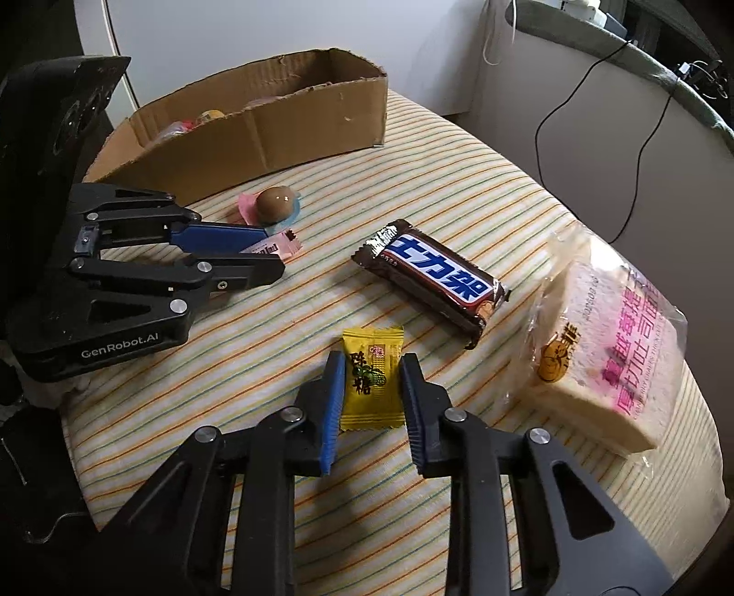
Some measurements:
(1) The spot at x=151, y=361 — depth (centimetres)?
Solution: 12 centimetres
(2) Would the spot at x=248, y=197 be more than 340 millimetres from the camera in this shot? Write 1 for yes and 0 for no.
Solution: 0
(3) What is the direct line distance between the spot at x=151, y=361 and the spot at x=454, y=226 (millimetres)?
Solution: 199 millimetres
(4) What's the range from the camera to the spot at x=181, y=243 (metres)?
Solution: 0.13 metres
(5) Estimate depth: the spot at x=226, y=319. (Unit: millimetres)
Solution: 136 millimetres
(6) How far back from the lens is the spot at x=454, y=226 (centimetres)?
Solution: 17 centimetres
